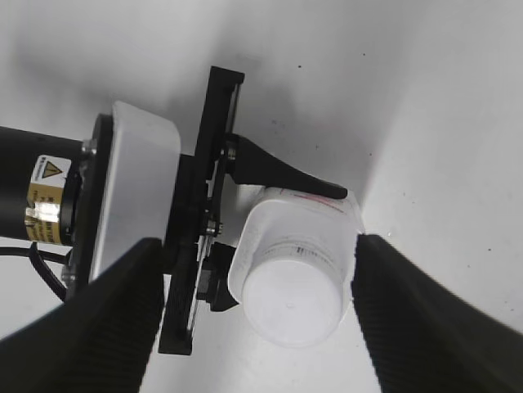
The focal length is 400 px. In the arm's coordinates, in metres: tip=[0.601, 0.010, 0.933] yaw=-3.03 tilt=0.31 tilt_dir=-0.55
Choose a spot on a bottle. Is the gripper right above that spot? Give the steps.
Bottle: pixel (306, 225)
Going straight down, the gripper lands at: (289, 208)
Error right in the picture ≈ 0.008 m
Error up in the picture ≈ -0.006 m
Picture right, in the arm's axes = (cos(yaw), sin(yaw)) = (cos(-3.03), sin(-3.03)) = (-0.994, -0.111)
Picture up, in the arm's axes = (-sin(yaw), cos(yaw)) = (0.111, -0.994)
Move = error right × picture right + error up × picture up = 0.008 × (-0.994, -0.111) + (-0.006) × (0.111, -0.994) = (-0.009, 0.005) m
Goal = tip + move = (0.601, 0.010) + (-0.009, 0.005) = (0.592, 0.015) m
Distance to move = √((-0.009)² + 0.005²) = 0.010 m
Lined up (within 0.02 m)? 0.010 < 0.02, so yes
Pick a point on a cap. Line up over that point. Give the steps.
Cap: pixel (292, 300)
Going straight down, the gripper lands at: (289, 208)
Error right in the picture ≈ 0.006 m
Error up in the picture ≈ -0.026 m
Picture right, in the arm's axes = (cos(yaw), sin(yaw)) = (cos(-3.03), sin(-3.03)) = (-0.994, -0.111)
Picture up, in the arm's axes = (-sin(yaw), cos(yaw)) = (0.111, -0.994)
Move = error right × picture right + error up × picture up = 0.006 × (-0.994, -0.111) + (-0.026) × (0.111, -0.994) = (-0.009, 0.025) m
Goal = tip + move = (0.601, 0.010) + (-0.009, 0.025) = (0.592, 0.035) m
Distance to move = √((-0.009)² + 0.025²) = 0.027 m
Lined up already (within 0.02 m)? 0.027 ≥ 0.02, so no
